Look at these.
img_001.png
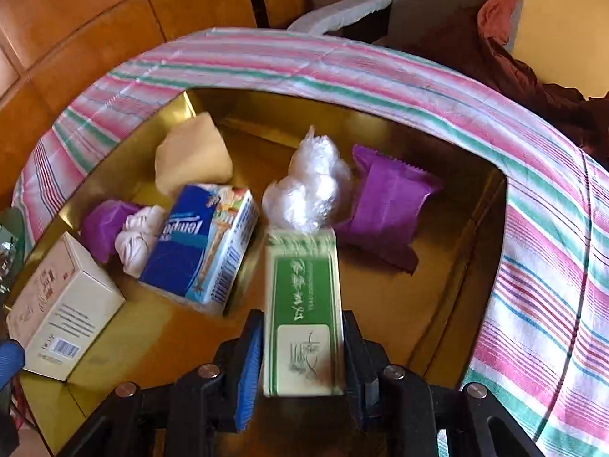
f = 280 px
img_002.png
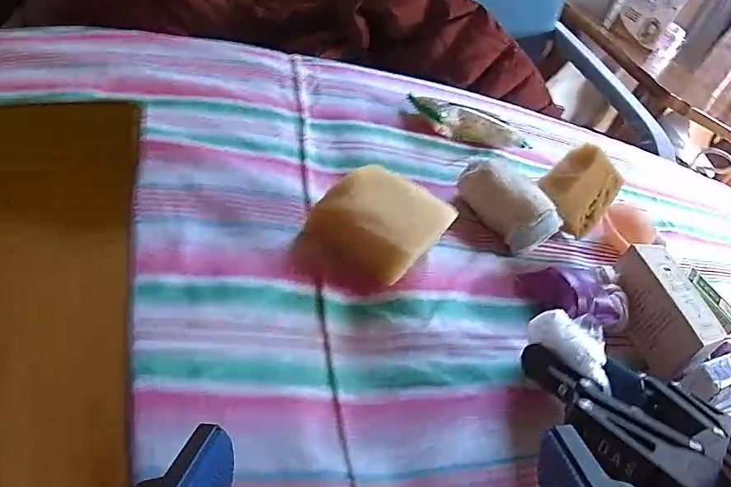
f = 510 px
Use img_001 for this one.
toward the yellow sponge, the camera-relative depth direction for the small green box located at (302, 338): farther
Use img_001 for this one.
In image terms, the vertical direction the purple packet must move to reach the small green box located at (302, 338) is down.
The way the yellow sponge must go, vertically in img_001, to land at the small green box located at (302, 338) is down.
